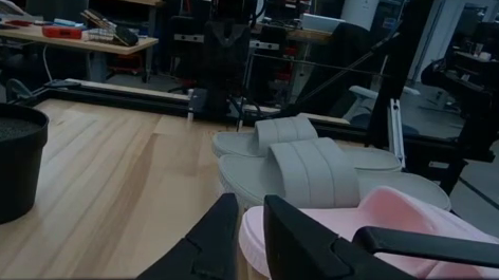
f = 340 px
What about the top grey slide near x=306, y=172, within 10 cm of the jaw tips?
no

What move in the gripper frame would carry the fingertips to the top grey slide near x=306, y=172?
7.5 cm to the right / 8.0 cm down / 22.3 cm forward

